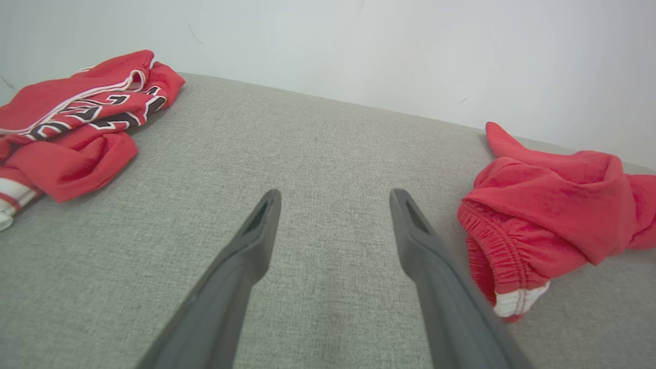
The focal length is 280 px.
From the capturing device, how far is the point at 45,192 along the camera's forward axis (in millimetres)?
171

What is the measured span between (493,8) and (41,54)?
0.895 metres

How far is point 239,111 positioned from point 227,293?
26.6cm

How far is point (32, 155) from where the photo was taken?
6.40 inches

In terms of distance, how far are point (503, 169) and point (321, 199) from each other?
0.132m

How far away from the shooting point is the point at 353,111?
14.31 inches

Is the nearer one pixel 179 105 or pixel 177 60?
pixel 179 105

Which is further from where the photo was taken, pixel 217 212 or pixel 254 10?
pixel 254 10

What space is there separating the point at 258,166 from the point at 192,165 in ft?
0.166

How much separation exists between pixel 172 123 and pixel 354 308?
0.771 ft

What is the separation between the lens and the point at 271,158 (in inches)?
9.24

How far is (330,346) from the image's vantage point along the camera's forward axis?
13.2 cm

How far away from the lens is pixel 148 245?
0.509 ft

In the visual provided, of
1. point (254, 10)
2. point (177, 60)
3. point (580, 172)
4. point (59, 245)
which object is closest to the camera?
point (59, 245)

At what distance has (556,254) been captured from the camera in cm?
13.7

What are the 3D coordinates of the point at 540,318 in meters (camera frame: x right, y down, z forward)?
(0.135, 0.085, 0.161)

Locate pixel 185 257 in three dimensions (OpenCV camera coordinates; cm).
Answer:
(-8.2, 4.2, 15.3)

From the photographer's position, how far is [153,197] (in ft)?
0.598

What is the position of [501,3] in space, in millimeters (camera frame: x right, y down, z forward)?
(306, -322, 461)

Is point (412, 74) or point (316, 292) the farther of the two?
point (412, 74)

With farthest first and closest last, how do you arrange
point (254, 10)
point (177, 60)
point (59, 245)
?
point (177, 60) → point (254, 10) → point (59, 245)

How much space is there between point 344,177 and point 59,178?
7.51 inches

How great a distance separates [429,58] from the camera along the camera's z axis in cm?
51.9
